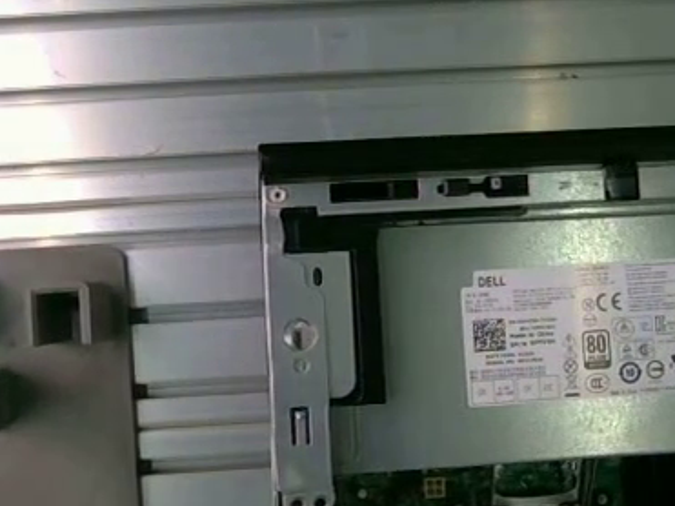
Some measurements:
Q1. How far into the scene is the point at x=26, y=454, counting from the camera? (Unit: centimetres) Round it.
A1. Roughly 36 cm from the viewpoint.

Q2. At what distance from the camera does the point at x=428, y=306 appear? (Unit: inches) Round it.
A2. 9 in or so.

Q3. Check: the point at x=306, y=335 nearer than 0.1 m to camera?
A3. No.

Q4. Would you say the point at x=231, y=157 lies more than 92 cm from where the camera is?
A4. No.

